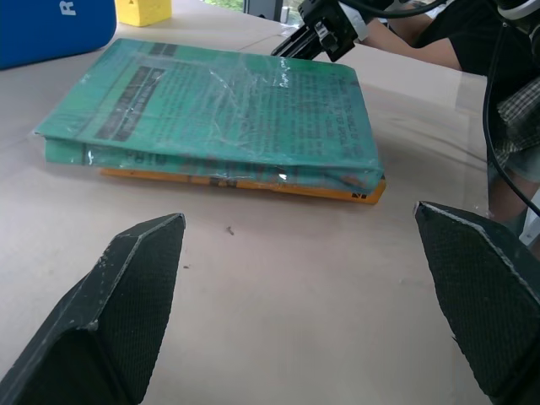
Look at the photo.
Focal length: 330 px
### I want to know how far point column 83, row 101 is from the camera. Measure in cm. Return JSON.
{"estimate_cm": 23.6}

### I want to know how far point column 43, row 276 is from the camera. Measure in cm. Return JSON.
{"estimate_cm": 16.9}

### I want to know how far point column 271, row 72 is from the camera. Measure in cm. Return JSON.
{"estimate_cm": 29.7}

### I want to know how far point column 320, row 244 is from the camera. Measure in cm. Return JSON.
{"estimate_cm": 20.8}

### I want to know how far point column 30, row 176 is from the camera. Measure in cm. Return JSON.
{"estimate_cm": 22.4}

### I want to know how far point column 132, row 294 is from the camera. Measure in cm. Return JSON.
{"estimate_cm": 6.6}

